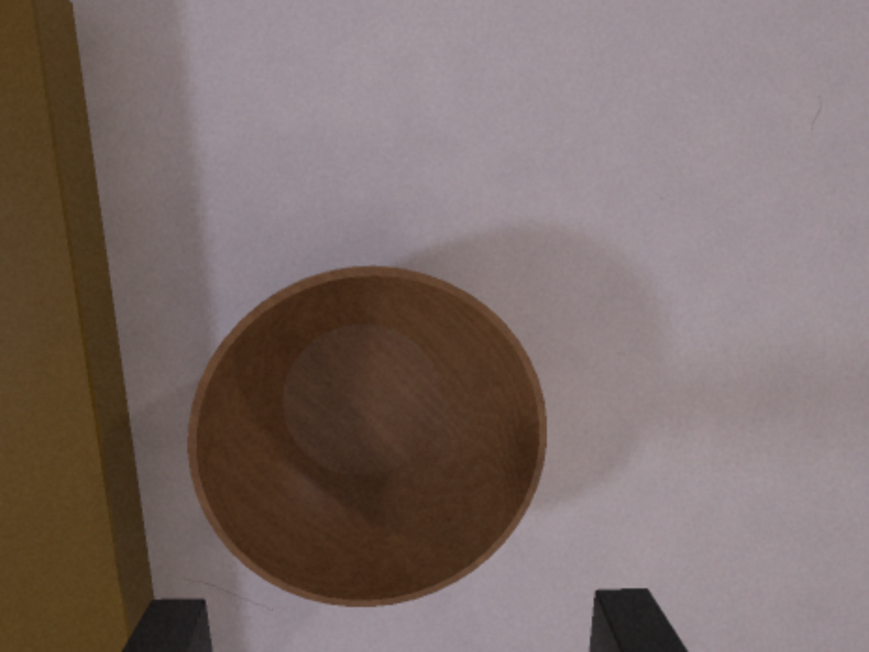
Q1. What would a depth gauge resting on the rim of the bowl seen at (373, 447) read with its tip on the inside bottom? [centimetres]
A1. 4 cm.

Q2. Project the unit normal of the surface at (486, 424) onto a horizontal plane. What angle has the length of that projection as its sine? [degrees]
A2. 57 degrees.

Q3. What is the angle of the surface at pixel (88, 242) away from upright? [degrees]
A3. 0 degrees.

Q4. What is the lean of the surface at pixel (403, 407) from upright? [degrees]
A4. 90 degrees.

